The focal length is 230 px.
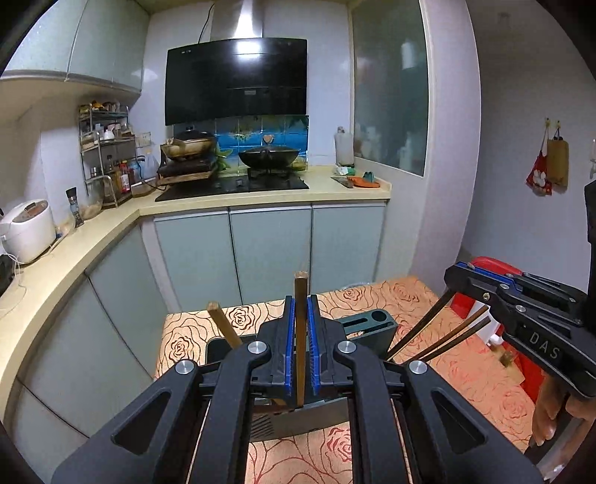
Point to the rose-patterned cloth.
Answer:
(480, 375)

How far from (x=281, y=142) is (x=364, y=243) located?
31.94 inches

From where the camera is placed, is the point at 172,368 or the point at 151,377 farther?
the point at 151,377

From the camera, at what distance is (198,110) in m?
1.055

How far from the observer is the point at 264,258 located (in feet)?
3.545

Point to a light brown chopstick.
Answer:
(299, 335)

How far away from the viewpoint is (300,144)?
137.8 centimetres

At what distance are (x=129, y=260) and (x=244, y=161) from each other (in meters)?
0.722

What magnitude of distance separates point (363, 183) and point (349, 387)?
1.124m

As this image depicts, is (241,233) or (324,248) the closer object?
(241,233)

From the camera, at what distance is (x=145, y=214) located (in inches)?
33.92

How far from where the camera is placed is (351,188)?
1.068 metres

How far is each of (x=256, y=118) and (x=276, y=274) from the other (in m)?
0.948

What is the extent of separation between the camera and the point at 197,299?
112.5 centimetres

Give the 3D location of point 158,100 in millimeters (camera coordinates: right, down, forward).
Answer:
(-883, -936, 1040)

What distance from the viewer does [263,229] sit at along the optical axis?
1010 millimetres

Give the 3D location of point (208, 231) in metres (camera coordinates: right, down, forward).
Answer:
(-0.393, -0.070, 0.966)

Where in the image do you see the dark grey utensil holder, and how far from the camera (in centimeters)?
(366, 329), 23.4 centimeters

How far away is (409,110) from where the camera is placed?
76.5cm

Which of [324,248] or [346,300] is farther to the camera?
[324,248]
